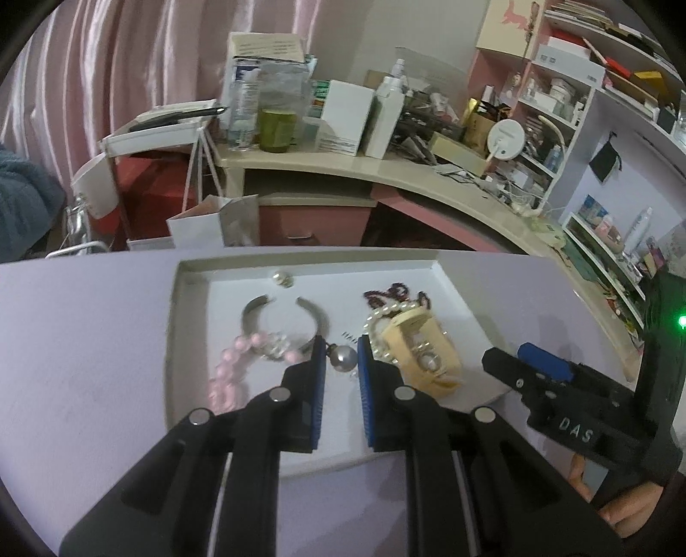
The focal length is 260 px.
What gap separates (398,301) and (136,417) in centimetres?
26.4

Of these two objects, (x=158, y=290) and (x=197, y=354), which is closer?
(x=197, y=354)

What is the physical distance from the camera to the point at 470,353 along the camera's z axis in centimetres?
24.4

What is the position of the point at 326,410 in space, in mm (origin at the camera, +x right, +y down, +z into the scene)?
(-12, 96, 177)

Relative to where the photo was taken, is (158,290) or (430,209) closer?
(158,290)

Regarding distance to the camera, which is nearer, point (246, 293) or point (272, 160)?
point (246, 293)

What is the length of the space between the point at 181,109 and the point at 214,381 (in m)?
0.647

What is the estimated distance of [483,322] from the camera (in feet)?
0.929

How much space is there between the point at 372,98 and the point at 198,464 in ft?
2.240

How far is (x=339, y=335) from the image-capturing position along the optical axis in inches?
8.94

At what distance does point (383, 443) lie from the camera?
0.064m

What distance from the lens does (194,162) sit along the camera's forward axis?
40.5 cm

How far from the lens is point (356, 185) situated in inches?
26.76

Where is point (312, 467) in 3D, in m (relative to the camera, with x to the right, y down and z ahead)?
(-0.020, 0.126, 0.144)

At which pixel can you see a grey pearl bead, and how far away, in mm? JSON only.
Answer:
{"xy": [341, 357], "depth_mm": 122}

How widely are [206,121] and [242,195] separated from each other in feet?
0.603

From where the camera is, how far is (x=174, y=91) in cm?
50.3

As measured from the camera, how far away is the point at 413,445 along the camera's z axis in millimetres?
57

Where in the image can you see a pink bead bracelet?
[229,368]

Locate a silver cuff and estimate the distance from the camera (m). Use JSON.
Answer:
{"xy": [253, 312], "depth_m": 0.222}

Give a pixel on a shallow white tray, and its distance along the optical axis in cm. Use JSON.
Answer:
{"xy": [175, 325], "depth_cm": 17.2}
